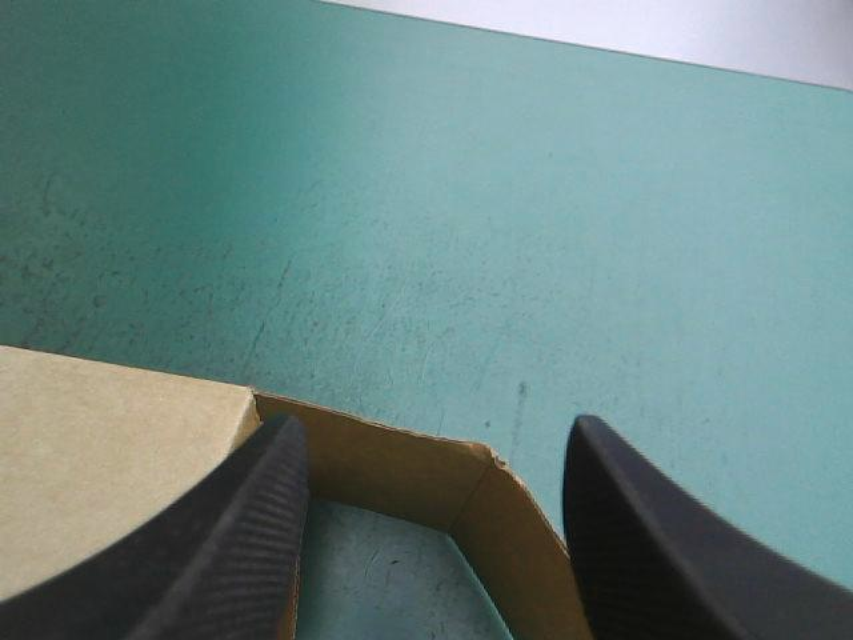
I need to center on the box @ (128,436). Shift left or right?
left
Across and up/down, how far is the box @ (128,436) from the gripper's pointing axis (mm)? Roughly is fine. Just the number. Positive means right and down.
[-117, 72]
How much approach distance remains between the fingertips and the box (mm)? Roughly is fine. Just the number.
118
